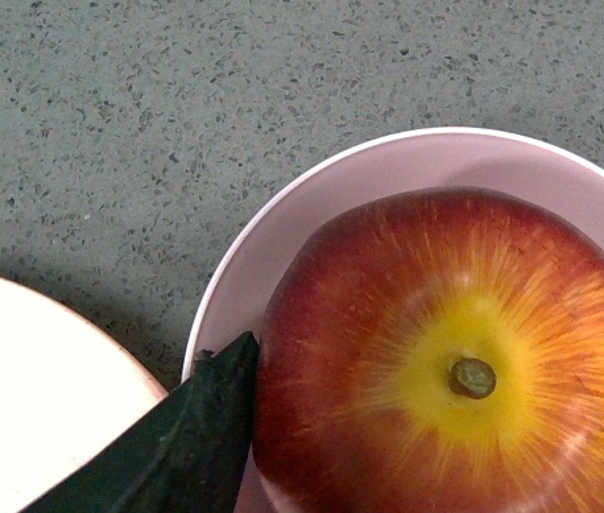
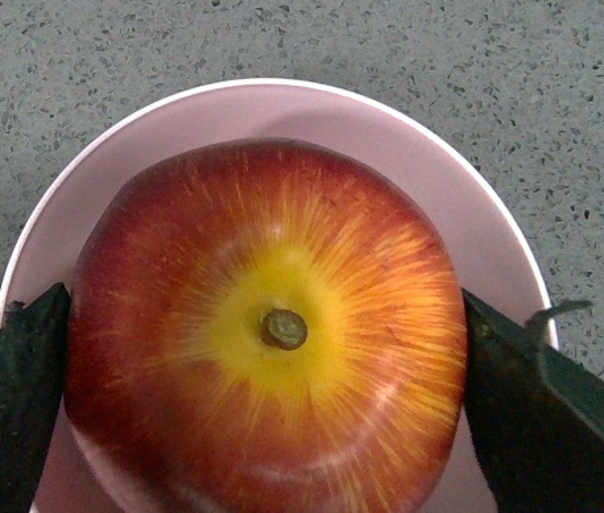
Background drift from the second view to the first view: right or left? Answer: right
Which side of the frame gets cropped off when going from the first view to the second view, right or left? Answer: left
